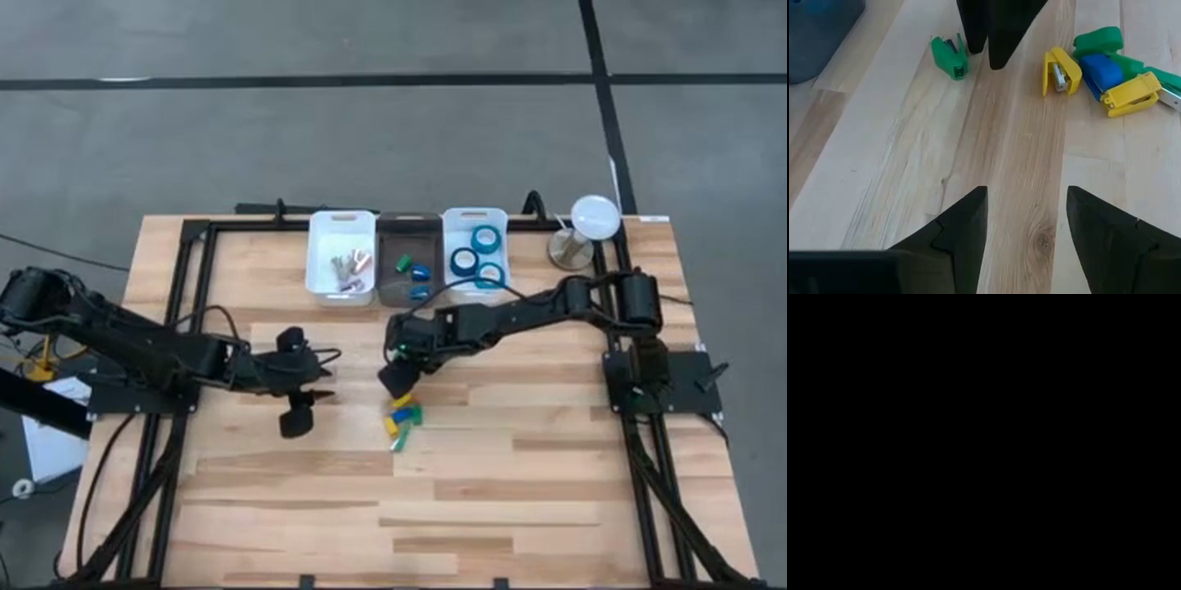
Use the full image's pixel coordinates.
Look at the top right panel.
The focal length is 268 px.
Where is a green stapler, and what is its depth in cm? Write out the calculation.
Location: (950, 56)
Edges: (933, 60), (967, 55)
Span in the image = √((967 - 933)² + (60 - 55)²) = 34 px
True span ≈ 2.9 cm
Depth = focal length · true span / span in the image = 268 · 2.9 / 34 = 22.9 cm
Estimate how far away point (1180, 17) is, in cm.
25.8
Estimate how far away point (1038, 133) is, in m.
0.200
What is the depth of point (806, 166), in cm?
18.9
